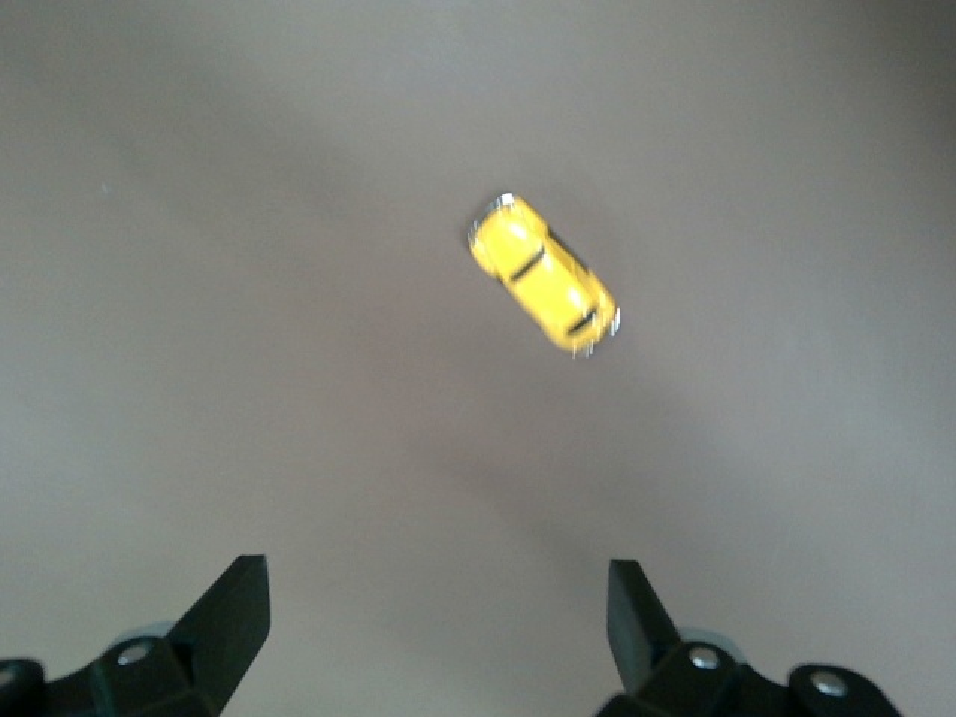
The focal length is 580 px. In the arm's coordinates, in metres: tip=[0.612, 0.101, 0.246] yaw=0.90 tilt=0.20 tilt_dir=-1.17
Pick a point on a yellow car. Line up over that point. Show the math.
Yellow car: pixel (513, 242)
Where the gripper would land: (497, 343)
Offset right in the image ≈ 0.011 m
Offset up in the image ≈ 0.071 m
Image right, in the arm's axes = (cos(yaw), sin(yaw)) = (cos(0.90), sin(0.90)) = (0.622, 0.783)
Image up, in the arm's axes = (-sin(yaw), cos(yaw)) = (-0.783, 0.622)
Move = offset right × image right + offset up × image up = 0.011 × (0.622, 0.783) + 0.071 × (-0.783, 0.622) = (-0.049, 0.053) m
New position = tip + move = (0.612, 0.101) + (-0.049, 0.053) = (0.563, 0.154) m
Length of the move = √((-0.049)² + 0.053²) = 0.072 m
Already lined up (within 0.02 m)? 0.072 ≥ 0.02, so no
